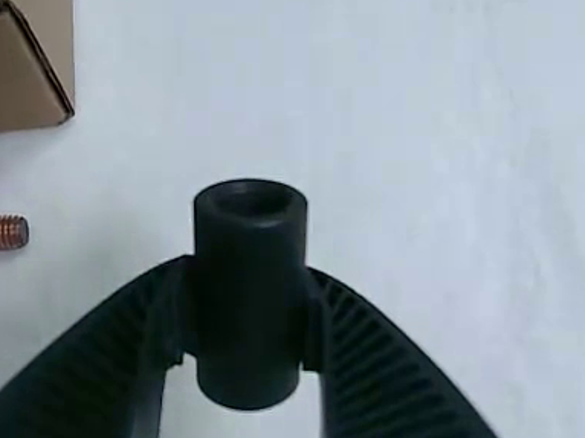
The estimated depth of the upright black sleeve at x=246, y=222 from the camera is four inches.
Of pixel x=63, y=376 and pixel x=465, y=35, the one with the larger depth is pixel x=465, y=35.
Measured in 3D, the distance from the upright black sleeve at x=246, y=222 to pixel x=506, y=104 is five inches.
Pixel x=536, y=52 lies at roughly eight inches from the camera.
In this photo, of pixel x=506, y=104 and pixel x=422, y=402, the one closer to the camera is pixel x=422, y=402.
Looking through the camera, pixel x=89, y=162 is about eight inches away.
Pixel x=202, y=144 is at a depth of eight inches.
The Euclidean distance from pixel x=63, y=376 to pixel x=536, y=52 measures seven inches.
